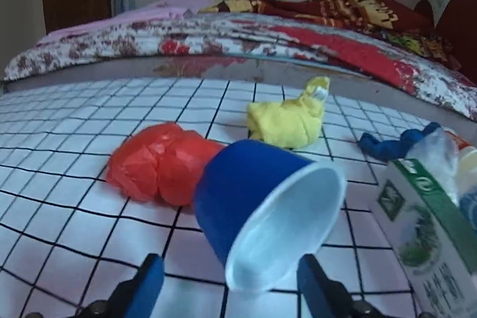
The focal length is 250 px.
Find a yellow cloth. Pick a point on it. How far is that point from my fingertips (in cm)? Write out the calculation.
Where the fingertips would meet: pixel (227, 259), depth ≈ 13.1 cm
Yellow cloth: pixel (291, 123), depth ≈ 22.7 cm
Forward = object depth − fingertip depth = 22.7 − 13.1 = 9.6 cm
Right of the fingertips ≈ 6.1 cm
Down from the fingertips ≈ -10.4 cm
Straight-line distance = √(forward² + right² + down²) = √(9.6² + 6.1² + (-10.4)²) = 15.4 cm
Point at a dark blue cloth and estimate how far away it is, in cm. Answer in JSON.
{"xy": [384, 150], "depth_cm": 23.5}
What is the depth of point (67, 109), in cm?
32.1
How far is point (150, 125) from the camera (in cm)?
27.9
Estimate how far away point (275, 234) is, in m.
0.171
